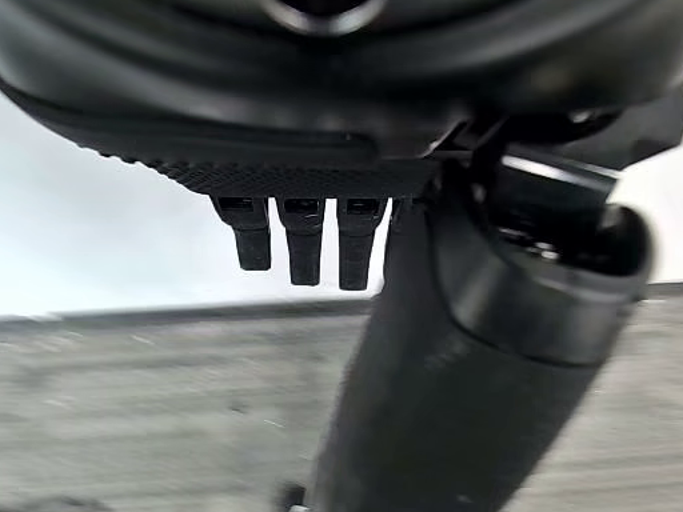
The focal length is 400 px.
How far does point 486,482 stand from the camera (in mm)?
67

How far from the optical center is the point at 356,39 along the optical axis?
48 millimetres

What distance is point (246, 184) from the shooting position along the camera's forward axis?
3.32 inches

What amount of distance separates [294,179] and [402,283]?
33 millimetres

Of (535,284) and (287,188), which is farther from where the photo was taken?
(287,188)

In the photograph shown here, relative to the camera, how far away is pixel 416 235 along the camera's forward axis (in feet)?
0.205

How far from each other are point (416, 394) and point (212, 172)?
0.182ft

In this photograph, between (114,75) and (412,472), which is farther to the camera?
(412,472)

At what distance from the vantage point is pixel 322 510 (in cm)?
8.4

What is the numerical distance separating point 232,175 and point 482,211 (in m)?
0.048

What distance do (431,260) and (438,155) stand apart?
0.018 m

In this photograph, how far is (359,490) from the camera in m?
0.077

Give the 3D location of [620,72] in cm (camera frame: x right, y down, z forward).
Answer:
(3.4, -2.2, 5.0)

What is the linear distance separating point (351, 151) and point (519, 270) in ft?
0.095

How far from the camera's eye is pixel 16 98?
54 mm

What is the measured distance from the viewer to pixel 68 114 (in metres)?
0.054

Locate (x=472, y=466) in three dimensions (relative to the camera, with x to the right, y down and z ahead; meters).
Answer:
(0.021, 0.034, 0.066)

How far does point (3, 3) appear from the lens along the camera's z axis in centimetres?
4.2

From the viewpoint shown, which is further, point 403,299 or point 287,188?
point 287,188

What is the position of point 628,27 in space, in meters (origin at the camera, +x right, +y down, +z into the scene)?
(0.031, -0.025, 0.045)
